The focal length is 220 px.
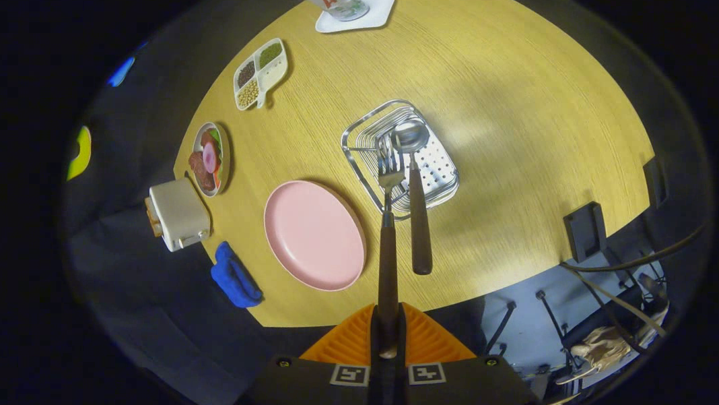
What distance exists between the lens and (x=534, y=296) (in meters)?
0.75

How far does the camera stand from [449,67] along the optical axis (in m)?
0.21

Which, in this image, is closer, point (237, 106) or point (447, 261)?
point (447, 261)

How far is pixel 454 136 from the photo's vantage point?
0.746 ft

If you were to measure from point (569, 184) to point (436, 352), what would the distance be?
260 mm

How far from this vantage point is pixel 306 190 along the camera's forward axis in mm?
327

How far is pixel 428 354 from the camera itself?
0.07 metres

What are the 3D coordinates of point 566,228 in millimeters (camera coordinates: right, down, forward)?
(254, 33, 174)

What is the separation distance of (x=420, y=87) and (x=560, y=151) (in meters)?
0.20

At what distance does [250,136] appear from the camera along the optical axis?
0.39 meters

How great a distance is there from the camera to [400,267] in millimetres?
293

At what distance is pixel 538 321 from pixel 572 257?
116.3 cm

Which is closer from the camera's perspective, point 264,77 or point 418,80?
point 418,80

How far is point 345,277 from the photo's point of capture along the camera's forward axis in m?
0.33

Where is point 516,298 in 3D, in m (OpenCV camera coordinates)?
(0.807, 0.581, 0.807)

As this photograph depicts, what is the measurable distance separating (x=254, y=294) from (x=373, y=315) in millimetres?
497

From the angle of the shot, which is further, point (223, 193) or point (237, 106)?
point (223, 193)

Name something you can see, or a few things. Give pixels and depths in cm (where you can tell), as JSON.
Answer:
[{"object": "pink plate", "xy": [314, 234], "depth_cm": 34.5}, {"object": "spoon", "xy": [417, 191]}, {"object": "wire cutlery holder", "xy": [437, 168]}]
